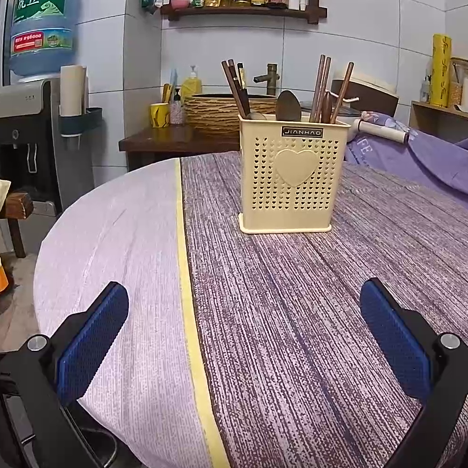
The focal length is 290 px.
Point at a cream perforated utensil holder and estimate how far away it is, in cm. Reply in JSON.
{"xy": [291, 161], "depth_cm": 35.8}
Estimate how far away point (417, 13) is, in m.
1.068
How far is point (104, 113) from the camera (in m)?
0.983
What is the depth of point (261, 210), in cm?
38.6
